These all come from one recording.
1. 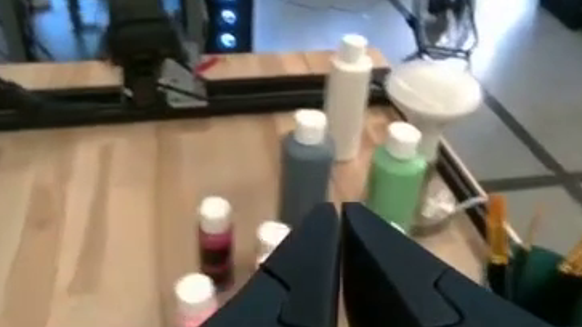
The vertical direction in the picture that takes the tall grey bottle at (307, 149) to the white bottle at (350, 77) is up.
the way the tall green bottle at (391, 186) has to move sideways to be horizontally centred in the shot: left.
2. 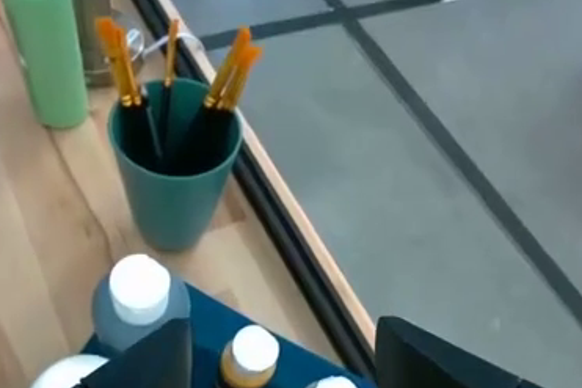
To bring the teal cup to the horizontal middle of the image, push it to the right.
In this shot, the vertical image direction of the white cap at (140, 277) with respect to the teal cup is down.
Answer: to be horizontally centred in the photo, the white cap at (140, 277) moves right.
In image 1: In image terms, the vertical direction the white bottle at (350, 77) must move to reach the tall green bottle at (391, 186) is down.
